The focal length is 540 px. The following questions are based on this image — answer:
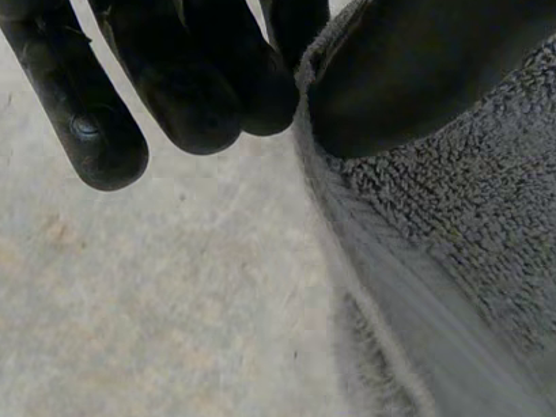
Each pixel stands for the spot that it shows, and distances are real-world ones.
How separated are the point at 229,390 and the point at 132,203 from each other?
0.241 m

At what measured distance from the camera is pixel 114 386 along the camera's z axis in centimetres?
58.5

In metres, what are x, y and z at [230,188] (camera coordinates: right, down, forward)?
(-0.058, -0.025, 0.645)

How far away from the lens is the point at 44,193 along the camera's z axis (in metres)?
0.586

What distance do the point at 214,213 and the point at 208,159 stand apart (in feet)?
0.217

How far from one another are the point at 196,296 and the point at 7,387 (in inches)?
8.55

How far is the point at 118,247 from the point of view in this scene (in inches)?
23.70

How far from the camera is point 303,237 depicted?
0.662m

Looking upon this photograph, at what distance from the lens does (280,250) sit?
25.67 inches

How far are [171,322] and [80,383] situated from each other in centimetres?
11.4

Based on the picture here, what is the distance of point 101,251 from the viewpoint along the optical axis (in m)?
0.596

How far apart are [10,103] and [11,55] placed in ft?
0.192

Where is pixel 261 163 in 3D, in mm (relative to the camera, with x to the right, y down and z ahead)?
(-20, -56, 658)

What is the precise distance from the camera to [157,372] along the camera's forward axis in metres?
0.599

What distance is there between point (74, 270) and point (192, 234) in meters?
0.137

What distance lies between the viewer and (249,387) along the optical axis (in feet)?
2.045

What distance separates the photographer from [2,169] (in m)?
0.577

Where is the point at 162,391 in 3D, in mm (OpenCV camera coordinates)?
(-128, 204, 598)
